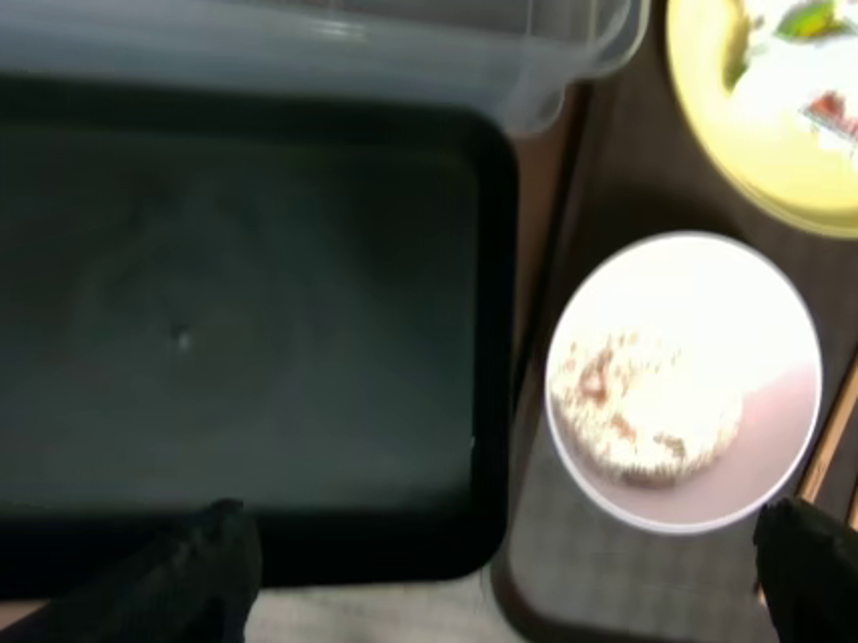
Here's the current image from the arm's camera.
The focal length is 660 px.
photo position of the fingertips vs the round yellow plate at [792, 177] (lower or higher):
lower
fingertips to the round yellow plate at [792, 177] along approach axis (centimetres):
24.7
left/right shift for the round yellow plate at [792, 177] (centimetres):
right 14.2
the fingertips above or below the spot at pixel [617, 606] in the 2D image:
above
